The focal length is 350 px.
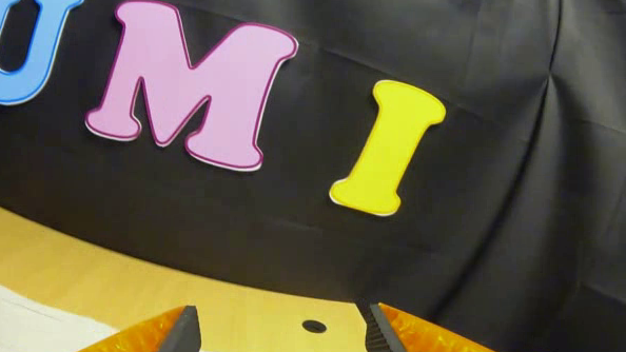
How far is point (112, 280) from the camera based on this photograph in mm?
469

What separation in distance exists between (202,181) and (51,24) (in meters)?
0.413

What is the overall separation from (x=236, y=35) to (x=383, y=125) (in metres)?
0.280

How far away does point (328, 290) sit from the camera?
0.637 meters

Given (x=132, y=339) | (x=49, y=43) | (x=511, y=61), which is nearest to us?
(x=132, y=339)

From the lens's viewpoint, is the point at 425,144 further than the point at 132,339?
Yes

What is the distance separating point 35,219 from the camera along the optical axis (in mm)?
494

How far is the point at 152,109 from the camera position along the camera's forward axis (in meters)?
0.463

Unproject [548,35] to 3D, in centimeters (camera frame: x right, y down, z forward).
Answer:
(49.4, -31.5, 50.9)

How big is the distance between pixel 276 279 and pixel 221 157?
0.285 metres

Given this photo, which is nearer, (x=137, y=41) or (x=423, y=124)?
(x=137, y=41)

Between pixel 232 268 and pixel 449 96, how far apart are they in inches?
20.40

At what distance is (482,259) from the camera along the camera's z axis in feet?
2.160

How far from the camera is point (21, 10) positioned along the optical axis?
348 mm

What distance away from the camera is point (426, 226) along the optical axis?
2.037 ft

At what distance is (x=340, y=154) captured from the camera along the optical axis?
1.784 feet

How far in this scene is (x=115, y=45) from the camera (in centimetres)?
42.2

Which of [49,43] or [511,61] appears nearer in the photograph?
[49,43]

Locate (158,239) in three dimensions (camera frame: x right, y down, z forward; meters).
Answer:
(-0.272, 0.132, 0.546)

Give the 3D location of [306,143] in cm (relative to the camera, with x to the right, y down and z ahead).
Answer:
(-1.0, -5.8, 53.1)

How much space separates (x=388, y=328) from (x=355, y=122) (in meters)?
0.448

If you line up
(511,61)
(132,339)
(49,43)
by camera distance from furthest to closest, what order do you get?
(511,61) → (49,43) → (132,339)

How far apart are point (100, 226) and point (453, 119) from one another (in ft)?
2.204
